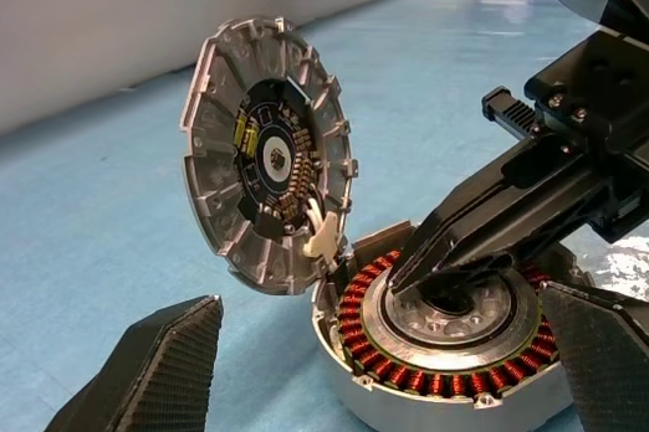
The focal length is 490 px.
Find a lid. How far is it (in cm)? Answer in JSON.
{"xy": [269, 164], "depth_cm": 16.5}
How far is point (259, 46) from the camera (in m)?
0.149
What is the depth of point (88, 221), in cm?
31.7
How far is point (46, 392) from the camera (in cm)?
20.3
